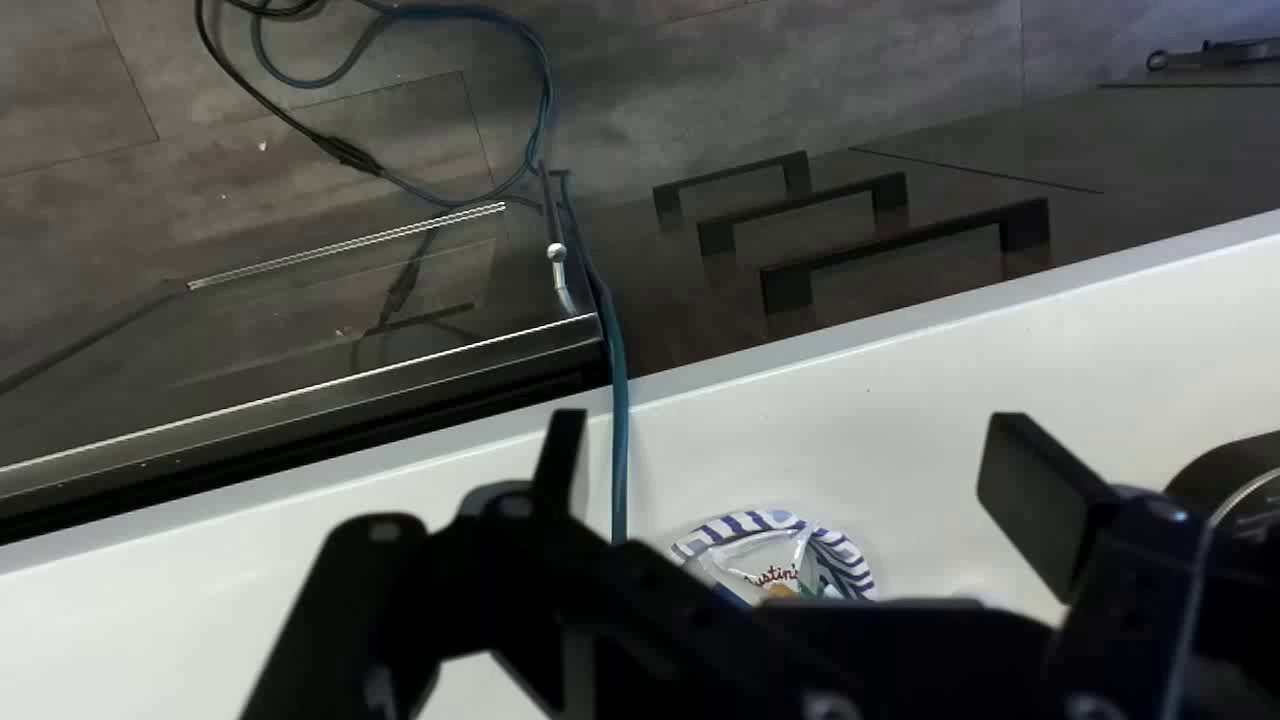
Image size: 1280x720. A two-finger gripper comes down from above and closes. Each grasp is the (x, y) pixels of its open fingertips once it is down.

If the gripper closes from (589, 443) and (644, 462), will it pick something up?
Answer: Yes

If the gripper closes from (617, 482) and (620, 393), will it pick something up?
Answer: No

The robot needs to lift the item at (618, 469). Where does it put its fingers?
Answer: [[591, 451], [641, 452]]

